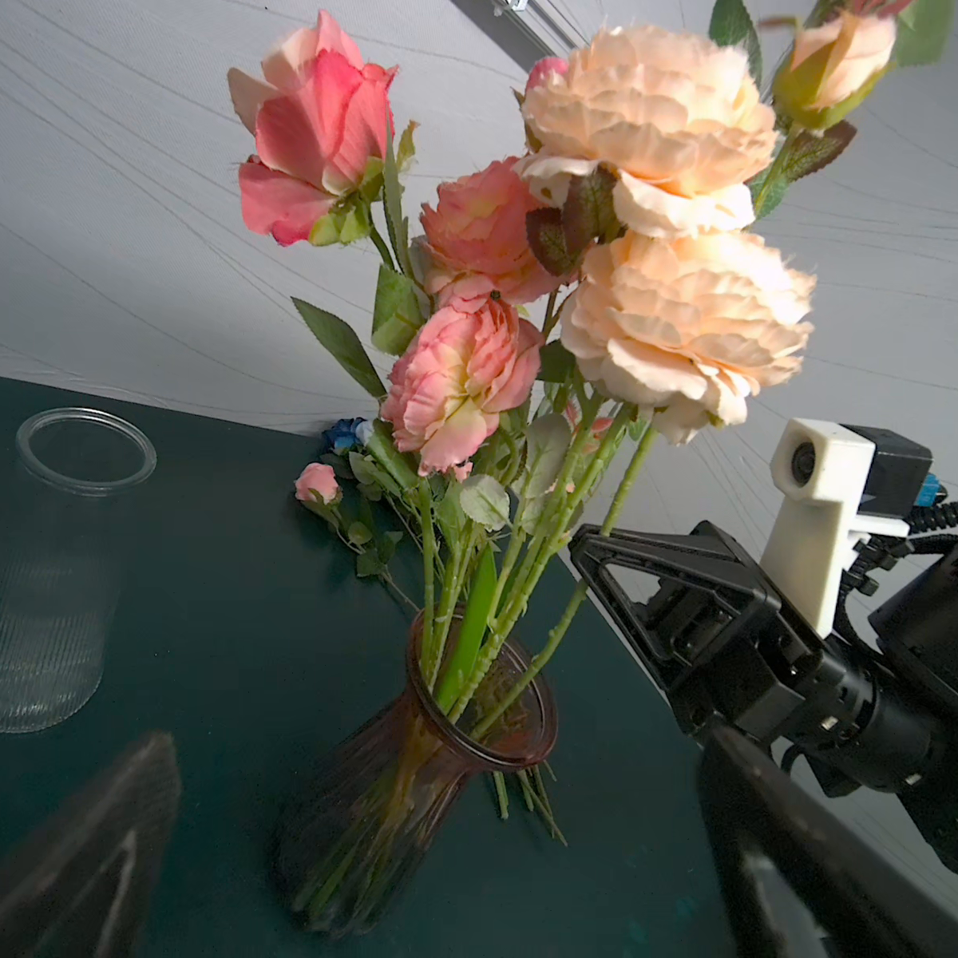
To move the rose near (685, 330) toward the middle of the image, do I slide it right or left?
left

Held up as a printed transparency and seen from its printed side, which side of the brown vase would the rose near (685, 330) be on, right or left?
right

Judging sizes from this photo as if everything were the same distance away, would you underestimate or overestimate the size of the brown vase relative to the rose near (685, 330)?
underestimate

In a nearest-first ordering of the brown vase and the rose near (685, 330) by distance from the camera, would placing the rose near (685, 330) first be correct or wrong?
correct

